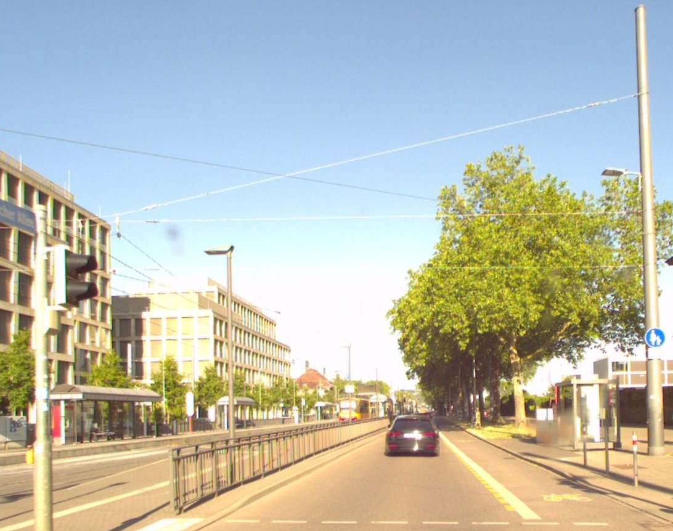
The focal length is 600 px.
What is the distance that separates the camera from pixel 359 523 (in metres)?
7.56

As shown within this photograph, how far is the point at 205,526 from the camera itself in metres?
7.56

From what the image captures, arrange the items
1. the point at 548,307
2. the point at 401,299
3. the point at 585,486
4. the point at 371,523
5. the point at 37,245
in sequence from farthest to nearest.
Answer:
the point at 401,299, the point at 548,307, the point at 585,486, the point at 371,523, the point at 37,245

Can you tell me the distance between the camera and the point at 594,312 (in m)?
33.6

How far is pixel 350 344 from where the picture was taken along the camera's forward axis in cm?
2912

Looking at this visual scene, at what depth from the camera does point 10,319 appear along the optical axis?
5695 centimetres

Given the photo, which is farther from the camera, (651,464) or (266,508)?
(651,464)

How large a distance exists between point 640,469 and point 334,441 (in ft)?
38.5

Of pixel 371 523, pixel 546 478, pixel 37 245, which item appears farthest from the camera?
pixel 546 478

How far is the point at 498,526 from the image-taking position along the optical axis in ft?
23.0

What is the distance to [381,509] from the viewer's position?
867 cm

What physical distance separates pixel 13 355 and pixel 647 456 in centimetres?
4600

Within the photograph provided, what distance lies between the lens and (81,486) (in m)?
13.5

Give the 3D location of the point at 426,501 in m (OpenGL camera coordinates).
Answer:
(1.52, -3.85, -9.38)

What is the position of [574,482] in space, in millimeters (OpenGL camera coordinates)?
(5087, -4446, -11550)

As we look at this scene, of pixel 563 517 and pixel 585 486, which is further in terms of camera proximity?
pixel 585 486

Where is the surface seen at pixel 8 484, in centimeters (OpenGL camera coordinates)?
(-804, -539, -1514)

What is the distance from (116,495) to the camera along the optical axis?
1116 centimetres

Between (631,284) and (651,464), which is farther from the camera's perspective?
(631,284)

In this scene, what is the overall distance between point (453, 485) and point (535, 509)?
10.8ft

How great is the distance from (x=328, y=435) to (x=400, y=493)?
10.7 m

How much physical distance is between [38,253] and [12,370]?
44768mm

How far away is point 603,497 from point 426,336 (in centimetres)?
2696
